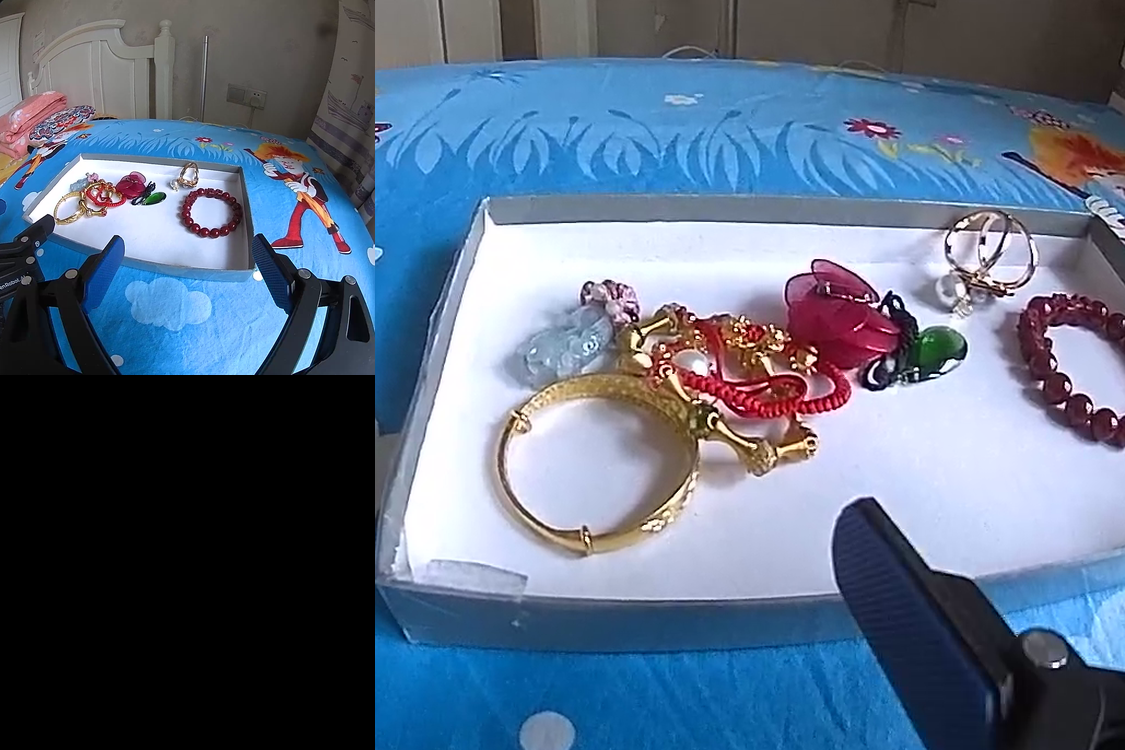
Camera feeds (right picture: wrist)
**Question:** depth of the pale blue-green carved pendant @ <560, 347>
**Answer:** From the viewpoint of this photo, the pale blue-green carved pendant @ <560, 347> is 21.1 centimetres away.

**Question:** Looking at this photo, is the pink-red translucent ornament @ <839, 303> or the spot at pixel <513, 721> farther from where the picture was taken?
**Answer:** Of the pink-red translucent ornament @ <839, 303> and the spot at pixel <513, 721>, the one farther from the camera is the pink-red translucent ornament @ <839, 303>.

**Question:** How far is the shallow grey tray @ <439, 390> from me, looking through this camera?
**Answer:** The camera is separated from the shallow grey tray @ <439, 390> by 17.7 centimetres.

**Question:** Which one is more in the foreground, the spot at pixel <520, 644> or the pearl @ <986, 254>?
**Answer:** Out of the spot at pixel <520, 644> and the pearl @ <986, 254>, closest to the camera is the spot at pixel <520, 644>.

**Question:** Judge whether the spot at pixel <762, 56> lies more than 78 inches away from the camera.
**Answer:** No.

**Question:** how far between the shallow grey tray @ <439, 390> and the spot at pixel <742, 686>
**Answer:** The distance of the shallow grey tray @ <439, 390> from the spot at pixel <742, 686> is about 11.6 centimetres.

